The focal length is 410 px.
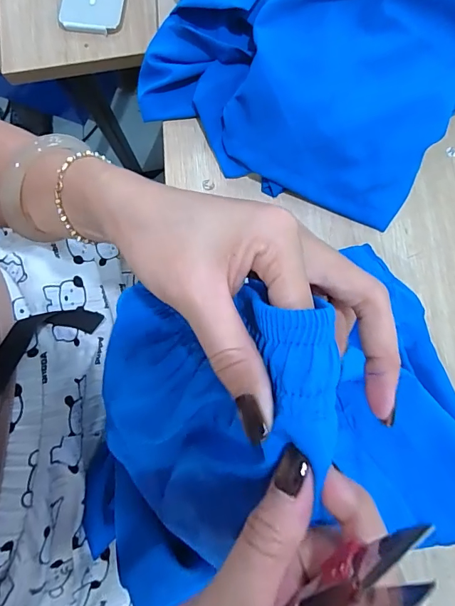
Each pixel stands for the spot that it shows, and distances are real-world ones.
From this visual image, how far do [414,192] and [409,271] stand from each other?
0.266 feet

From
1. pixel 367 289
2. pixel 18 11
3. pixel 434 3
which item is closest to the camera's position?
pixel 367 289

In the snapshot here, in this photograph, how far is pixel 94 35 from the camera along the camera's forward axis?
431 millimetres

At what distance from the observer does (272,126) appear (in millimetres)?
364

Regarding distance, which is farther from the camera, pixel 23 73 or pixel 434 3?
pixel 23 73

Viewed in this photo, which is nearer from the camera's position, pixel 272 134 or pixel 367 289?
pixel 367 289

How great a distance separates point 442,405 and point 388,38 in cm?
32.6

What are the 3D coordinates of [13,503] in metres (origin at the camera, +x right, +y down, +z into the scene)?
(-0.156, 0.136, 0.341)

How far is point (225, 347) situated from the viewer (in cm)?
16.8

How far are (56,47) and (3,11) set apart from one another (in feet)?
0.305

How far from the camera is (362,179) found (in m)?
0.380

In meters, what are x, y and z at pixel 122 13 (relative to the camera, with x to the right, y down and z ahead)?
(-0.132, -0.363, 0.432)

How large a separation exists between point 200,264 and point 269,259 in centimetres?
2.9

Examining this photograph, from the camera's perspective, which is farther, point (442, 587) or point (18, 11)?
point (18, 11)

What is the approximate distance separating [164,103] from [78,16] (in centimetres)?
18.6

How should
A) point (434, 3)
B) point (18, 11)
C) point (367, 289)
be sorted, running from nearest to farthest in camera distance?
point (367, 289)
point (434, 3)
point (18, 11)

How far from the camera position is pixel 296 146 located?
1.219 feet

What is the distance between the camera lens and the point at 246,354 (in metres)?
0.168

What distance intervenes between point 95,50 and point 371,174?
356 mm

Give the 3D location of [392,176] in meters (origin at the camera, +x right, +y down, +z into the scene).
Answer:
(0.161, -0.126, 0.380)

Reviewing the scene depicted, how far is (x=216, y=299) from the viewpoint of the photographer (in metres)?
0.171

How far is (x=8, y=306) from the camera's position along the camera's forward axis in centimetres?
34.9

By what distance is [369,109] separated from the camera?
35.0 centimetres
